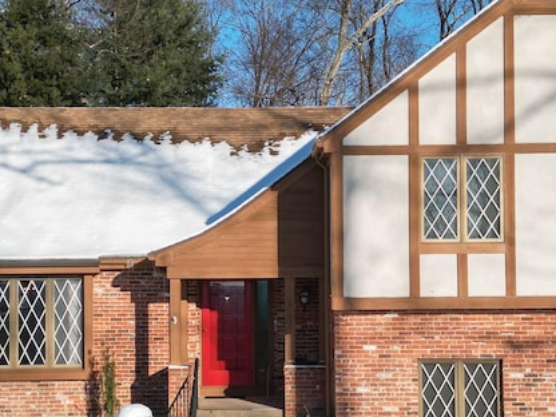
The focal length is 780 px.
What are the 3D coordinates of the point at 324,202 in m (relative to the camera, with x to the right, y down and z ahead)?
(0.66, -0.07, 11.14)

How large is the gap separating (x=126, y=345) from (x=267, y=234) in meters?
3.09

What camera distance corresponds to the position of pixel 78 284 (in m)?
12.5

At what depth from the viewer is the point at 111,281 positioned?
12.5 meters

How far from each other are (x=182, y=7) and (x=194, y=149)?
13408 millimetres

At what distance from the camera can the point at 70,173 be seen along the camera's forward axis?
47.8 ft

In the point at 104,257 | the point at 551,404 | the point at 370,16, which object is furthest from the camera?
the point at 370,16

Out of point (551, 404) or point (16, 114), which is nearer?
point (551, 404)

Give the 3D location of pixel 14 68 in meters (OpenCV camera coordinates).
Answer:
(-7.38, -3.85, 22.73)

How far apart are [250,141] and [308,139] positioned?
3.72 feet

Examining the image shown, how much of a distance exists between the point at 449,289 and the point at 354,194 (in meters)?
1.74

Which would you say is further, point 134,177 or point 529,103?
point 134,177

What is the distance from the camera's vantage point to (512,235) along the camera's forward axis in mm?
9968

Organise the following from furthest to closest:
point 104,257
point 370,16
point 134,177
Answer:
point 370,16, point 134,177, point 104,257

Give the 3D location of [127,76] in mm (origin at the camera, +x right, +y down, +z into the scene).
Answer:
(-4818, -4179, 25947)

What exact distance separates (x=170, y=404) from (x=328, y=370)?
7.34ft

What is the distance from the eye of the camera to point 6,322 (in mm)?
12427

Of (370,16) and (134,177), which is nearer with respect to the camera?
(134,177)

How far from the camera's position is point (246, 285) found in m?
13.6

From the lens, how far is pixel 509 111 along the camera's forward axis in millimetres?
10147

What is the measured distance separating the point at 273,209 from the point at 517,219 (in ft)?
11.3

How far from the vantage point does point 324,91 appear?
2853cm

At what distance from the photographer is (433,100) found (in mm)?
10273
